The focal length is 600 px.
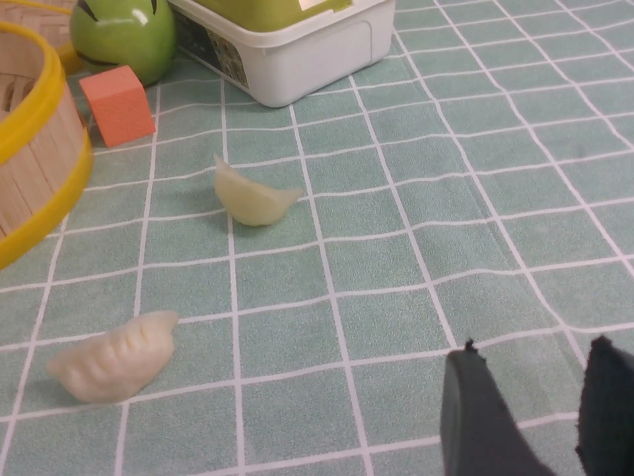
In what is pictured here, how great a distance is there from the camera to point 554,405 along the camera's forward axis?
23.6cm

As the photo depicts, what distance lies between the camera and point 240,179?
323 millimetres

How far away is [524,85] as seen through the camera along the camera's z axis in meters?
0.412

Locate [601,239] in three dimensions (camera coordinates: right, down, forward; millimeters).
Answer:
(139, 1, 299)

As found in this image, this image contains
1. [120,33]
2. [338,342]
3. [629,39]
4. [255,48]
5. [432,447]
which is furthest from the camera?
[629,39]

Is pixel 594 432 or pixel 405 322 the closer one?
pixel 594 432

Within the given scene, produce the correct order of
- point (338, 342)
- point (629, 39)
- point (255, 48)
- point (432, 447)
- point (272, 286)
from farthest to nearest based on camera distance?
point (629, 39), point (255, 48), point (272, 286), point (338, 342), point (432, 447)

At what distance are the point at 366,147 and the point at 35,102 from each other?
0.628 feet

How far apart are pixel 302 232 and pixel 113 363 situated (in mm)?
122

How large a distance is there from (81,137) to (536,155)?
0.275 m

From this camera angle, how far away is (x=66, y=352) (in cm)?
25.7

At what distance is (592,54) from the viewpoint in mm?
434

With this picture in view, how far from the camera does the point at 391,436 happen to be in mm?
233

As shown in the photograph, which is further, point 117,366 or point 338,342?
point 338,342

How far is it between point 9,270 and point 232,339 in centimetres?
13.9

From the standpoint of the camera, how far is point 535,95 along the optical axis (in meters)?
0.402

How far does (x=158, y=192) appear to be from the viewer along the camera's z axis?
360 mm

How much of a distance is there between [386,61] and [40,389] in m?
0.327

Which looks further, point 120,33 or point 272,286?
point 120,33

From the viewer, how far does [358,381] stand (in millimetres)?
252

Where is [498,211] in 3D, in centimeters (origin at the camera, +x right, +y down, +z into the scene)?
(9.6, -1.4, 32.1)

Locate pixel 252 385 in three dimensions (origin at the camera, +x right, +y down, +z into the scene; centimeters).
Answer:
(-2.8, 6.3, 25.4)

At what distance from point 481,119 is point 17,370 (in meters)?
0.301
